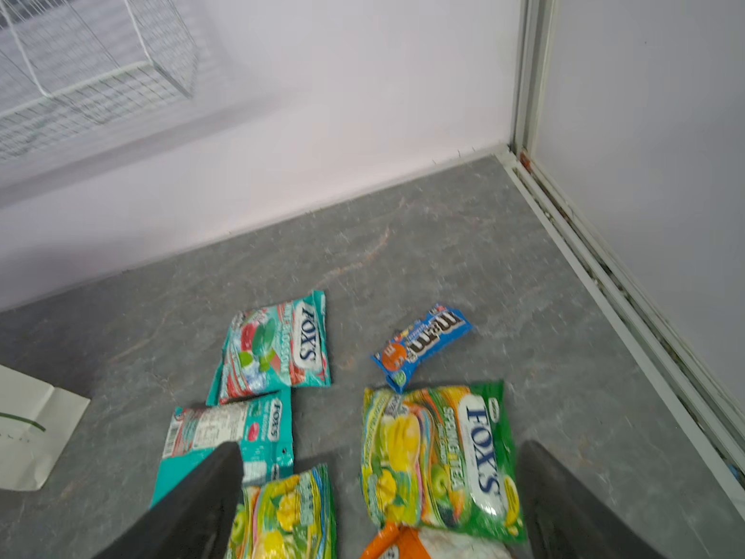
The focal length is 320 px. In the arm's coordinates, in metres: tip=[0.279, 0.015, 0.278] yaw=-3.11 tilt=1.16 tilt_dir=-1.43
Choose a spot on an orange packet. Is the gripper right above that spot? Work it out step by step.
Orange packet: at (403, 551)
Spot straight below the gripper: (442, 518)
Offset right in the image ≈ -0.038 m
Offset up in the image ≈ -0.020 m
Image right, in the arm's axes = (cos(yaw), sin(yaw)) = (cos(-3.11), sin(-3.11)) = (-1.000, -0.032)
Image up, in the arm's axes = (-sin(yaw), cos(yaw)) = (0.032, -1.000)
Move = offset right · image right + offset up · image up = -0.038 · (-1.000, -0.032) + (-0.020) · (0.032, -1.000) = (0.037, 0.021) m
New position = tip + move = (0.279, 0.015) + (0.037, 0.021) = (0.316, 0.036) m
Length of the move = √(0.037² + 0.021²) = 0.043 m
Lined up (within 0.02 m)? 0.043 ≥ 0.02, so no
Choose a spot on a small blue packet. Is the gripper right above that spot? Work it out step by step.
Small blue packet: at (445, 325)
Spot straight below the gripper: (442, 518)
Offset right in the image ≈ 0.025 m
Offset up in the image ≈ 0.173 m
Image right, in the arm's axes = (cos(yaw), sin(yaw)) = (cos(-3.11), sin(-3.11)) = (-1.000, -0.032)
Image up, in the arm's axes = (-sin(yaw), cos(yaw)) = (0.032, -1.000)
Move = offset right · image right + offset up · image up = 0.025 · (-1.000, -0.032) + 0.173 · (0.032, -1.000) = (-0.019, -0.174) m
New position = tip + move = (0.279, 0.015) + (-0.019, -0.174) = (0.260, -0.159) m
Length of the move = √((-0.019)² + (-0.174)²) = 0.175 m
Lined up (within 0.02 m)? 0.175 ≥ 0.02, so no
